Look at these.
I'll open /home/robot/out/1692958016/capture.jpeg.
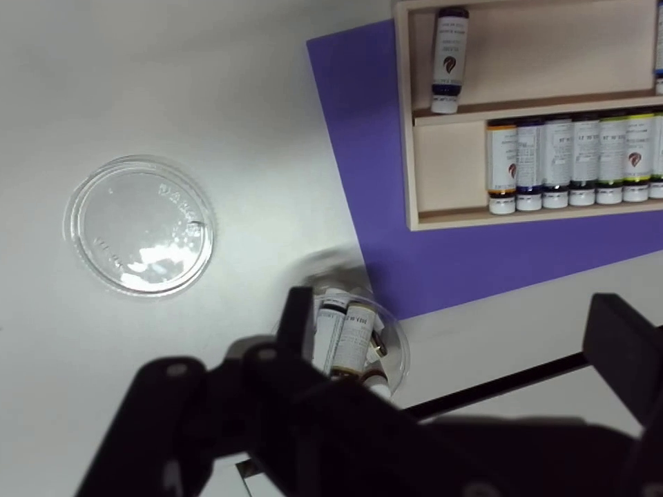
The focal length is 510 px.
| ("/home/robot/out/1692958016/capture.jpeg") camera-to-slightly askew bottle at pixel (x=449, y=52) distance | 0.39 m |
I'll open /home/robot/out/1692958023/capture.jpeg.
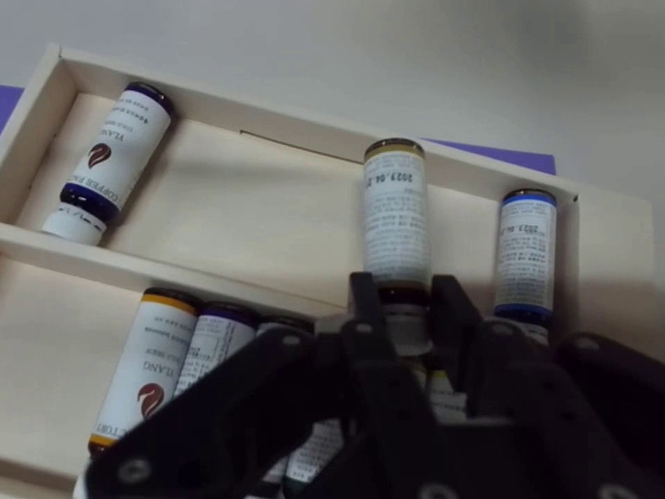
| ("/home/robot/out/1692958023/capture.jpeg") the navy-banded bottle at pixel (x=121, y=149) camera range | 0.21 m |
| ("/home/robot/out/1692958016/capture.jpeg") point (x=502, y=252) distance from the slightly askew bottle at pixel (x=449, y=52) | 0.19 m |
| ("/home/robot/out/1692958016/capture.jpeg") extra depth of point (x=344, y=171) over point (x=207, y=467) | 0.32 m |
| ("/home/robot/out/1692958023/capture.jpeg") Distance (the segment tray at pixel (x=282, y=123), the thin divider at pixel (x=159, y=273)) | 0.09 m |
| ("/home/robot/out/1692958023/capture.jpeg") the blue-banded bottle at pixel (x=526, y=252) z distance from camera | 0.23 m |
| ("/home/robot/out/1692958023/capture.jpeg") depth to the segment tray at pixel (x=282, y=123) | 0.24 m |
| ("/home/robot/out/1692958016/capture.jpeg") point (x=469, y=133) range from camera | 0.43 m |
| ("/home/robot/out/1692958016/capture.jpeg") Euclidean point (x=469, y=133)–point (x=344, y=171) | 0.11 m |
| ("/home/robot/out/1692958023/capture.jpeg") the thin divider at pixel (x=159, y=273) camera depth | 0.20 m |
